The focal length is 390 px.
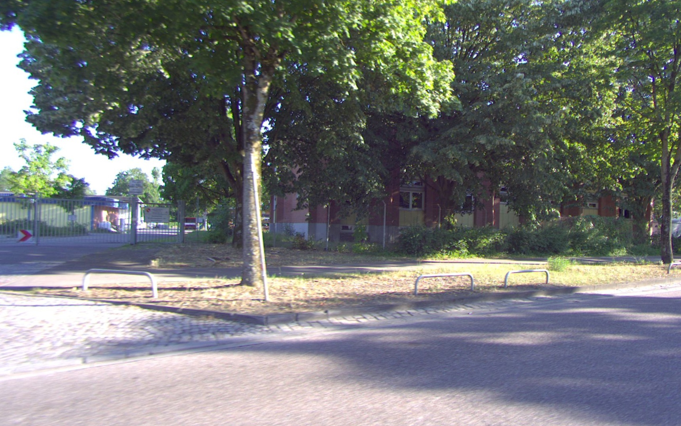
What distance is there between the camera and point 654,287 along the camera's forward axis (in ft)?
31.6

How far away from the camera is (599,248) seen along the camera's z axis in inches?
847

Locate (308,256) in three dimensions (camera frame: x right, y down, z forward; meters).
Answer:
(-1.10, 1.48, 13.81)

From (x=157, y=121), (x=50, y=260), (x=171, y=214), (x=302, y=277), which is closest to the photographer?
(x=302, y=277)

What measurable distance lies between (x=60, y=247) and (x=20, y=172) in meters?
16.8

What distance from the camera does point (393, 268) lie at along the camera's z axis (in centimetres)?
1148

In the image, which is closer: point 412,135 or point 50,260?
point 50,260

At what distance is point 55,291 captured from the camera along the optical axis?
23.6ft

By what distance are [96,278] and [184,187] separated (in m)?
30.1

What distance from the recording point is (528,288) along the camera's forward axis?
8667 mm

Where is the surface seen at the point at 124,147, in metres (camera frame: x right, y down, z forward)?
(-9.45, -2.75, 17.69)

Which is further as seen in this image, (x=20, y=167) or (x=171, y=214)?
(x=20, y=167)

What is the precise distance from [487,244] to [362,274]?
986 cm

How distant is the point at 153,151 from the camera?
18757 mm

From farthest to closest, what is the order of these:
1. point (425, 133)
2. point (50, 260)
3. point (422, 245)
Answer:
point (425, 133), point (422, 245), point (50, 260)

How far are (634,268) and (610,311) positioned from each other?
6971mm

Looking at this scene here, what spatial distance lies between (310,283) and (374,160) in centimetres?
1013

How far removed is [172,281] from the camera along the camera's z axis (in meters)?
8.55

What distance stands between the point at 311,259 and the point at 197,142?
7724 mm

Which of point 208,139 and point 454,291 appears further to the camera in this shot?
point 208,139

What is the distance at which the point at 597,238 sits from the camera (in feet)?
70.7

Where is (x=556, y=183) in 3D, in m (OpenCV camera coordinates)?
(9.78, -1.28, 17.40)

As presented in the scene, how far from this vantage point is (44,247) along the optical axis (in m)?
16.1
